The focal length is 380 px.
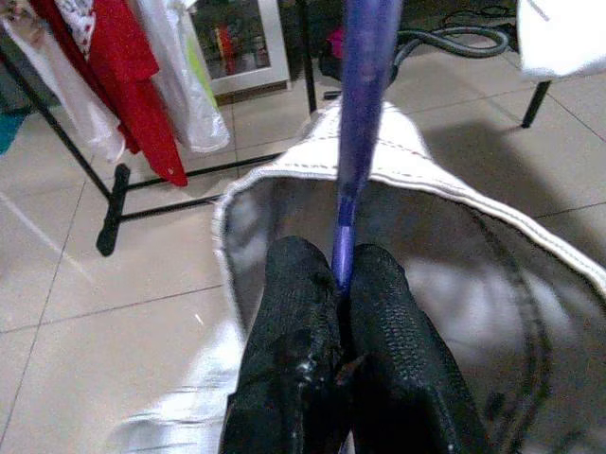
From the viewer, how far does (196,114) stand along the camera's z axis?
883mm

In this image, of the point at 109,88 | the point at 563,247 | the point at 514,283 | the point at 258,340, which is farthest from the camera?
the point at 109,88

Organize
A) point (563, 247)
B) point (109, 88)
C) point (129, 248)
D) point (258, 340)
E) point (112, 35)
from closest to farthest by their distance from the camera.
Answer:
point (258, 340) < point (563, 247) < point (112, 35) < point (109, 88) < point (129, 248)

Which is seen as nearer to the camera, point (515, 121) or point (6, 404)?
point (6, 404)

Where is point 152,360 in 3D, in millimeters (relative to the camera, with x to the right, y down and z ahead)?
(-331, 300, 835)

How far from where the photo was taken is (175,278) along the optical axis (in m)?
0.960

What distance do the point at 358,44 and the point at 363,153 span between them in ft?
0.063

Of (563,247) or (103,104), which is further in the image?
(103,104)

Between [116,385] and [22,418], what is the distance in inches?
8.16

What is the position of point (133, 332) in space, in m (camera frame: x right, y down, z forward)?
(-0.395, 0.253, 0.886)

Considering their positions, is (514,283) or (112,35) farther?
(112,35)

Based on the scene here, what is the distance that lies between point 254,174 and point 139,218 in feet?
3.645

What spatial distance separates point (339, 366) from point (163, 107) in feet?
3.070

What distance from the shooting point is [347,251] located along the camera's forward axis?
0.275ft

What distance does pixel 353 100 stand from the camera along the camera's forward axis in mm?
69

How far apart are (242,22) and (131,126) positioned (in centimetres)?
60.9

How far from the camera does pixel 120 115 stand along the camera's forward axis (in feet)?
3.028

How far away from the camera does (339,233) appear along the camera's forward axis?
0.086 m

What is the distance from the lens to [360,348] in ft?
0.213

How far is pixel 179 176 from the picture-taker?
1020 mm

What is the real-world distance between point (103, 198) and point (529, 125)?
52.11 inches

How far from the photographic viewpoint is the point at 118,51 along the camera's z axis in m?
0.723

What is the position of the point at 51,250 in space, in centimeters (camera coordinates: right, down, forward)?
(-72.3, 7.5, 109.0)
